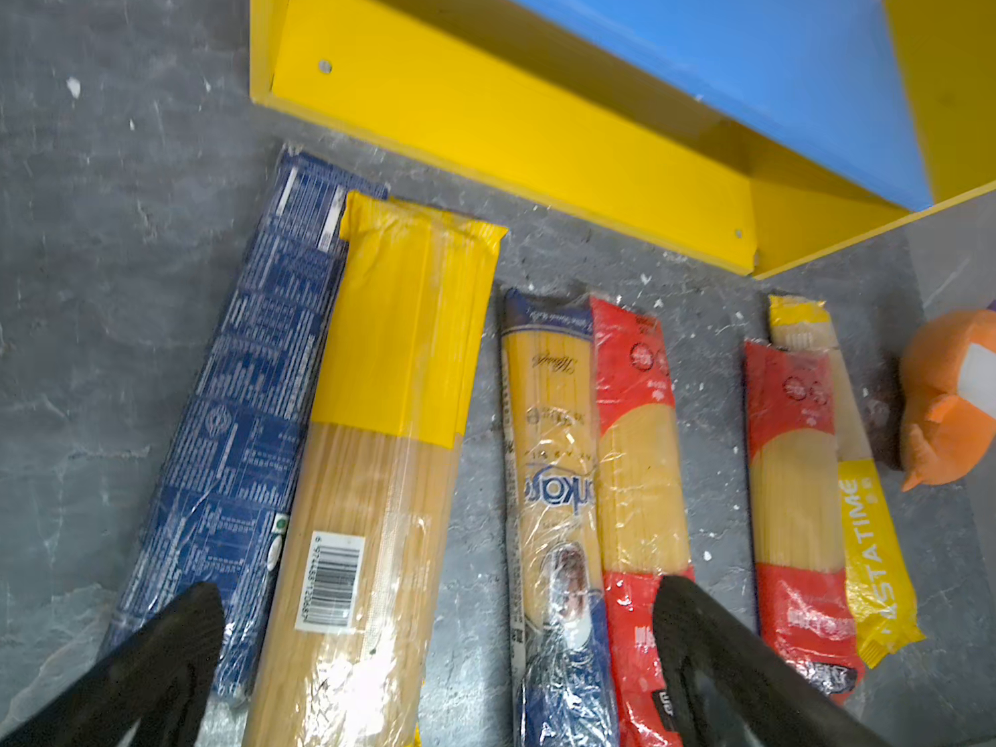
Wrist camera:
**Question:** After a horizontal flip of the picture, which one should I tell a viewer is the leftmost, the barcode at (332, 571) or the red-ended spaghetti pack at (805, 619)?
**Answer:** the red-ended spaghetti pack

**Question:** If the arm must approach the barcode from the side without crossing over the red-ended spaghetti pack in the image, should it come from the right or left?
**Answer:** left

